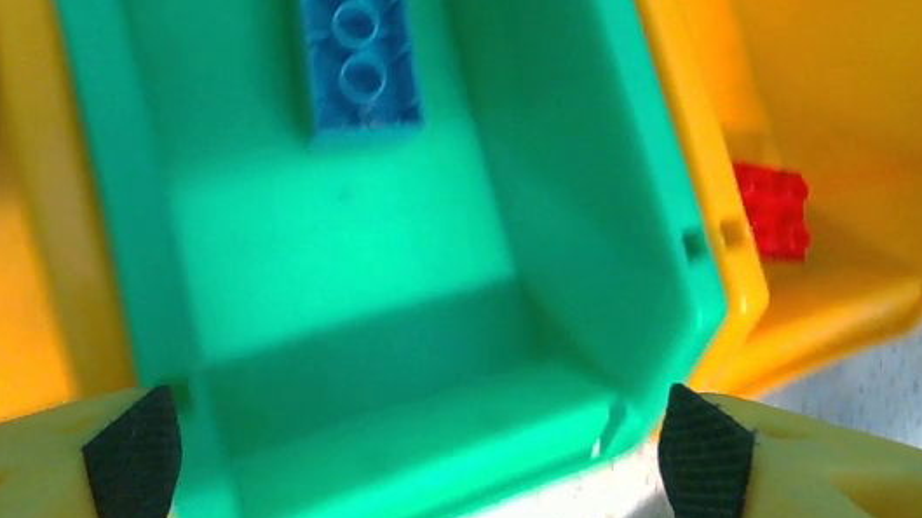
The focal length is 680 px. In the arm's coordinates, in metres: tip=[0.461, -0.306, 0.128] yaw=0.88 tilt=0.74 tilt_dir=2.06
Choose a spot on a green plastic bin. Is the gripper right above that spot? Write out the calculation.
Green plastic bin: pixel (115, 109)
Going straight down, the gripper lands at: (301, 369)
Error right in the picture ≈ -0.046 m
Error up in the picture ≈ 0.050 m
Picture right, in the arm's axes = (cos(yaw), sin(yaw)) = (cos(0.88), sin(0.88)) = (0.637, 0.771)
Picture up, in the arm's axes = (-sin(yaw), cos(yaw)) = (-0.771, 0.637)
Move = error right × picture right + error up × picture up = -0.046 × (0.637, 0.771) + 0.050 × (-0.771, 0.637) = (-0.068, -0.004) m
Target = tip + move = (0.461, -0.306) + (-0.068, -0.004) = (0.393, -0.310) m
Length of the move = √((-0.068)² + (-0.004)²) = 0.068 m
Lined up (within 0.02 m)? 0.068 ≥ 0.02, so no
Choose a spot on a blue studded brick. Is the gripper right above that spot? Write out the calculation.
Blue studded brick: pixel (352, 25)
Going straight down, the gripper lands at: (301, 369)
Error right in the picture ≈ 0.008 m
Error up in the picture ≈ 0.097 m
Picture right, in the arm's axes = (cos(yaw), sin(yaw)) = (cos(0.88), sin(0.88)) = (0.637, 0.771)
Picture up, in the arm's axes = (-sin(yaw), cos(yaw)) = (-0.771, 0.637)
Move = error right × picture right + error up × picture up = 0.008 × (0.637, 0.771) + 0.097 × (-0.771, 0.637) = (-0.070, 0.068) m
Target = tip + move = (0.461, -0.306) + (-0.070, 0.068) = (0.391, -0.238) m
Length of the move = √((-0.070)² + 0.068²) = 0.098 m
Lined up (within 0.02 m)? 0.098 ≥ 0.02, so no
